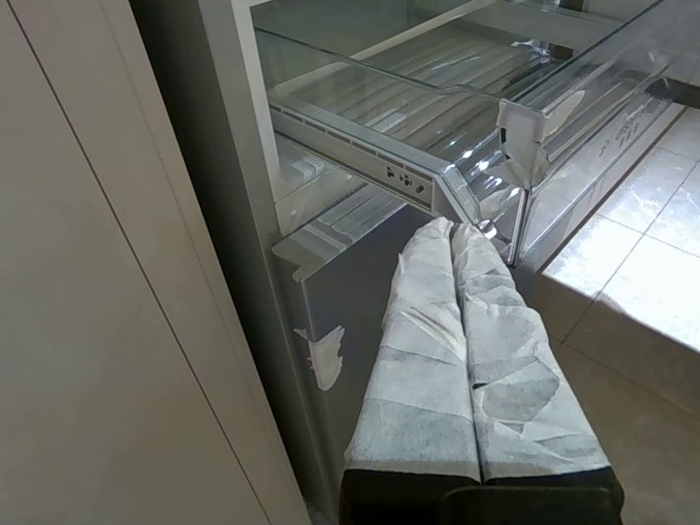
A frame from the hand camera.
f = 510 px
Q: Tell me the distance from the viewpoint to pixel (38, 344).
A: 41.8 cm
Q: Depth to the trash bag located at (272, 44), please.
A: not in the image
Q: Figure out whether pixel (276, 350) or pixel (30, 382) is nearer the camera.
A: pixel (30, 382)
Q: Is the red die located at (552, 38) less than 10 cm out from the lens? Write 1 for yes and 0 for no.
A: not in this picture
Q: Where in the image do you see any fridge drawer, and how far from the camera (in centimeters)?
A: (531, 137), 31.6 cm
